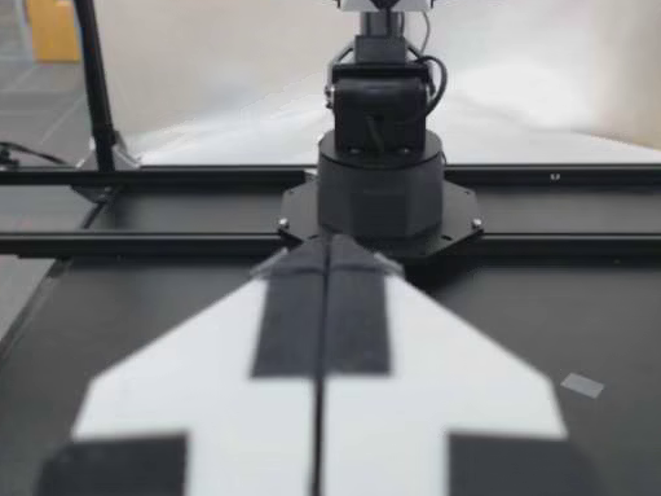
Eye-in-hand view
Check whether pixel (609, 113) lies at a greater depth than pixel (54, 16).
no
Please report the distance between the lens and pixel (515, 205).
Close to 920 millimetres.
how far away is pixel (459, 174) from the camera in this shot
That's 962 millimetres.
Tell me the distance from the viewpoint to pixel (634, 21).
953 millimetres.
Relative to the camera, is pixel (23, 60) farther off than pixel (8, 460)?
yes
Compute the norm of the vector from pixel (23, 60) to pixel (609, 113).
Estimated: 3347 millimetres.
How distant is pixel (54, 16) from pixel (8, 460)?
Somewhere around 3436 millimetres.
